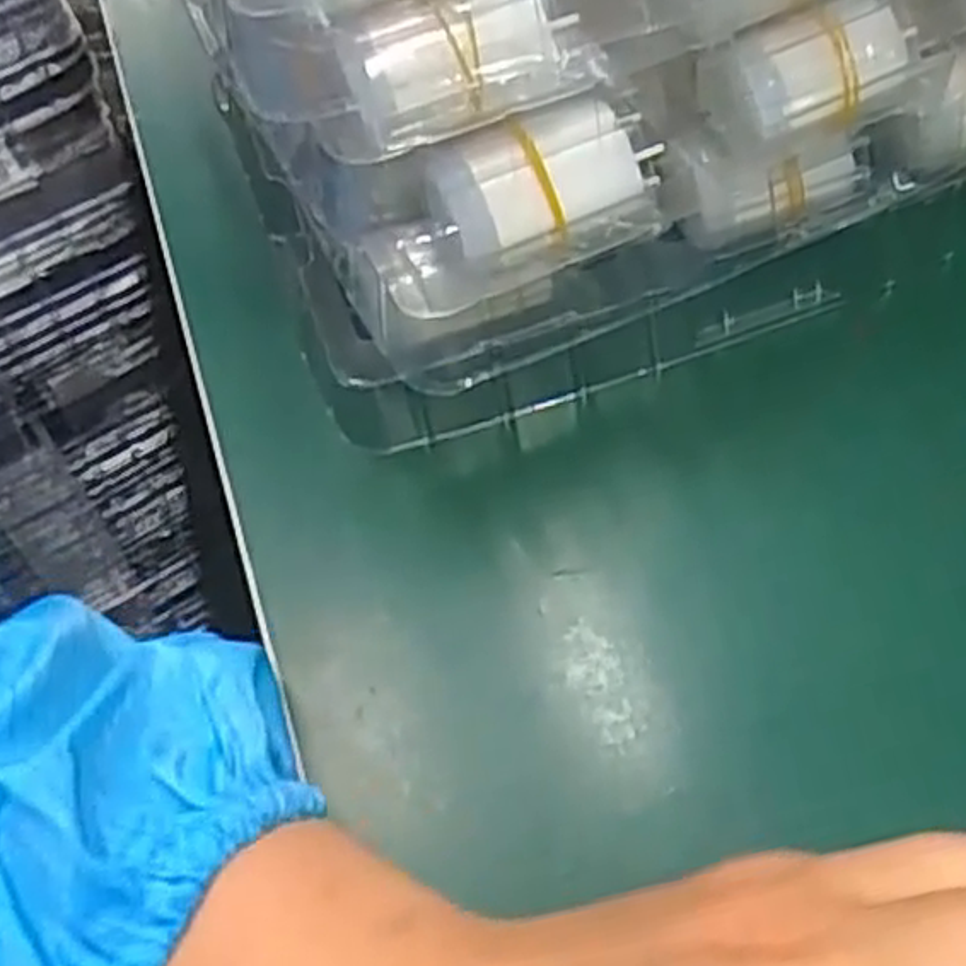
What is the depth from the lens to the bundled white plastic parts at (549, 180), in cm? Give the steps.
Edges: (431, 212), (631, 140)
Real size parallel to the image plane ≈ 5.8 cm
Apparent size = √((631 − 431)² + (212 − 140)²) = 213 px
Focal length ≈ 1130 px
Distance = focal length × real size ÷ apparent size = 1130 × 5.8 ÷ 213 = 30.8 cm
